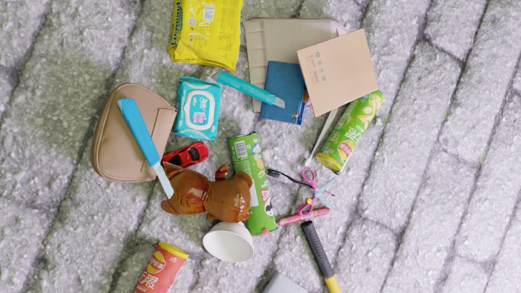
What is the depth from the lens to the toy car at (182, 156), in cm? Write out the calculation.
Edge pixels: (162, 161), (205, 145)
Actual span parallel to the image plane ≈ 10.2 cm
Span in the image = √((205 − 162)² + (161 − 145)²) = 46 px
Focal length ≈ 460 px
Distance from the camera = focal length × actual span ÷ span in the image = 460 × 10.2 ÷ 46 = 102.0 cm
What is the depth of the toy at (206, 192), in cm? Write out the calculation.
Edge pixels: (160, 203), (250, 207)
Actual span parallel to the image plane ≈ 19.4 cm
Span in the image = √((250 − 160)² + (207 − 203)²) = 90 px
Distance from the camera = focal length × actual span ÷ span in the image = 460 × 19.4 ÷ 90 = 99.2 cm
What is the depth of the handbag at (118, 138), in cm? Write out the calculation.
Edge pixels: (146, 87), (116, 181)
Actual span parallel to the image plane ≈ 20.6 cm
Span in the image = √((146 − 116)² + (181 − 87)²) = 99 px
Distance from the camera = focal length × actual span ÷ span in the image = 460 × 20.6 ÷ 99 = 95.7 cm
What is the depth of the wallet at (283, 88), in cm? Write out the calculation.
Edge pixels: (290, 63), (280, 121)
Actual span parallel to the image plane ≈ 13.4 cm
Span in the image = √((290 − 280)² + (121 − 63)²) = 59 px
Distance from the camera = focal length × actual span ÷ span in the image = 460 × 13.4 ÷ 59 = 104.5 cm
